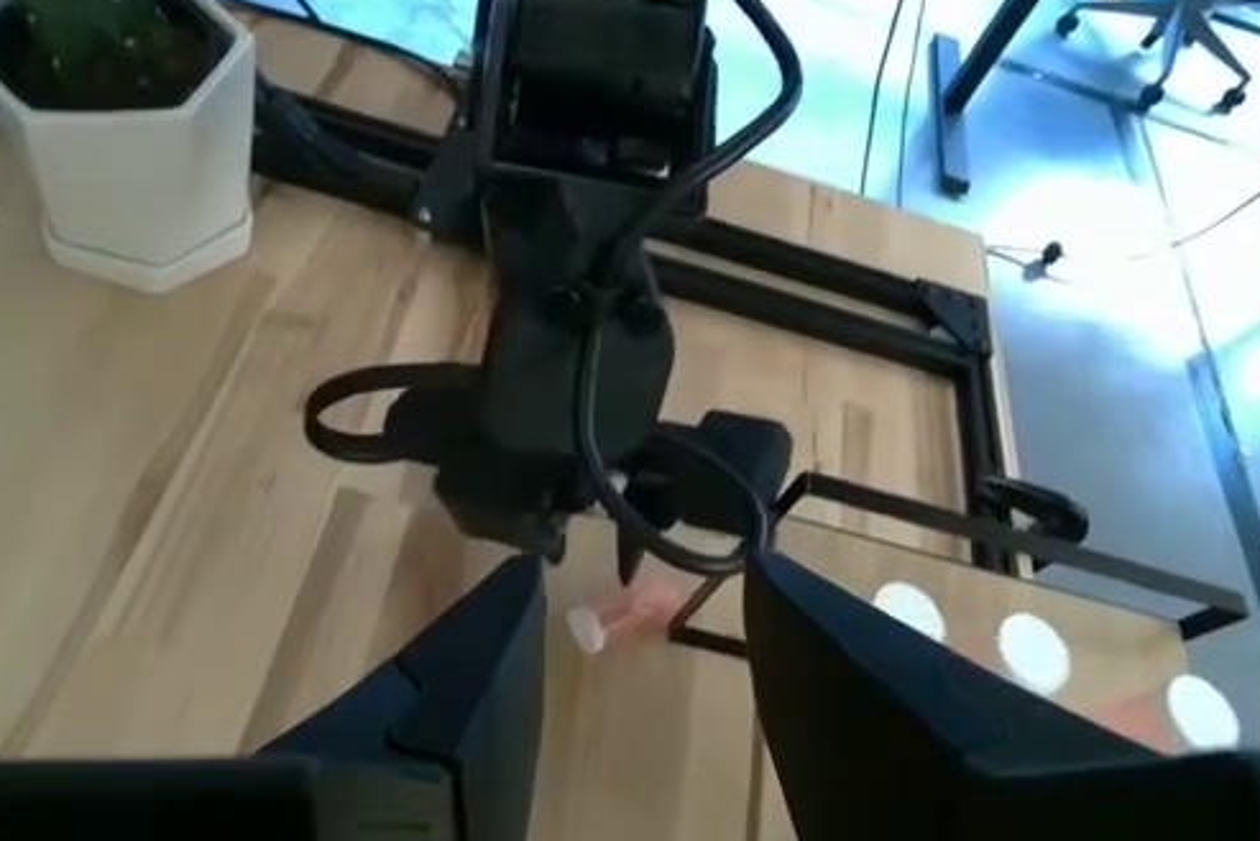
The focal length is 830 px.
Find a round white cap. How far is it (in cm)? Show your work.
Pixel: (1036, 658)
Endpoints: (1003, 622), (1064, 683)
Apparent size = √((1064 − 1003)² + (683 − 622)²) = 86 px
Real size ≈ 2.8 cm
Depth = focal length × real size / apparent size = 830 × 2.8 / 86 = 27.0 cm
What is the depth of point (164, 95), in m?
0.435
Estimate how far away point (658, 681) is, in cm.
46.4
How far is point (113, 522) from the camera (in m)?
0.439
